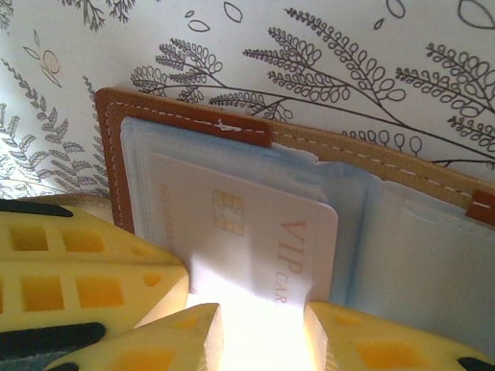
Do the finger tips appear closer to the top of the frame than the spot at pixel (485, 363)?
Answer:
yes
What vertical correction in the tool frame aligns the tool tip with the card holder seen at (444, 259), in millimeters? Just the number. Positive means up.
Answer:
27
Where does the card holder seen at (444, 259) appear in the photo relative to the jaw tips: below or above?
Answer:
above
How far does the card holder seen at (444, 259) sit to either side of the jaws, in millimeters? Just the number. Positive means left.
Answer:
-34
